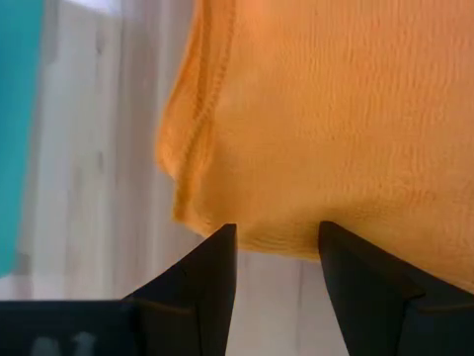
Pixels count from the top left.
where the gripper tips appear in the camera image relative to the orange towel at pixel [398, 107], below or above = Below
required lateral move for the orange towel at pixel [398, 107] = Right
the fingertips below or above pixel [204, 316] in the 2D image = Above
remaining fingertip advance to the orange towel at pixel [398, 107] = 2.3 cm
